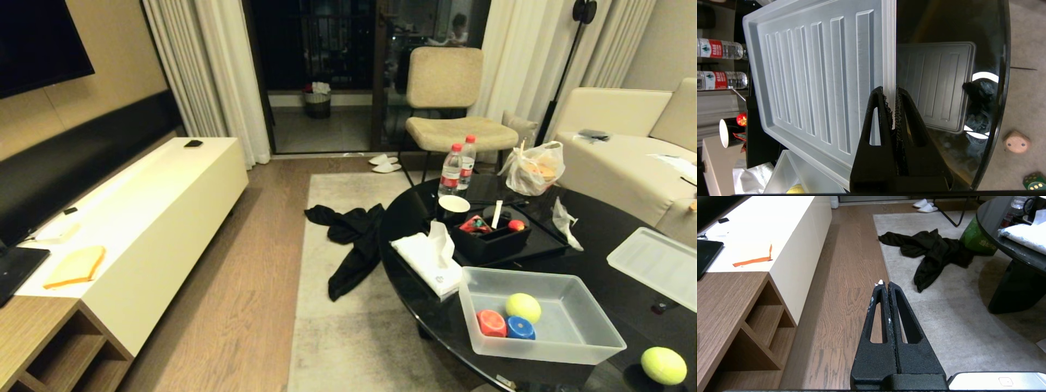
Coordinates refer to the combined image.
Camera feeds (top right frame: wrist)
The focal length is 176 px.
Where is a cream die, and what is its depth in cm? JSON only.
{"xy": [1016, 141], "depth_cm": 47.5}
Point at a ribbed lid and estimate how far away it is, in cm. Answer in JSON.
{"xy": [811, 79], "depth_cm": 22.1}
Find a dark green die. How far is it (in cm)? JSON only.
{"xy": [1035, 181], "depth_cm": 47.2}
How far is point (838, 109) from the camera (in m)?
0.204
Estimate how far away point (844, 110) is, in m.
0.199
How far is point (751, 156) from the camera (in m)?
0.446
